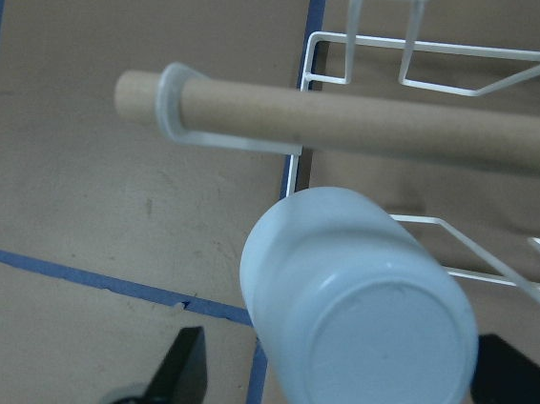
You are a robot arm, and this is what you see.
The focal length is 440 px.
Prompt: Straight-line distance, gripper fingertips to the IKEA cup at (354,318)? Give it in mm.
Response: 51 millimeters

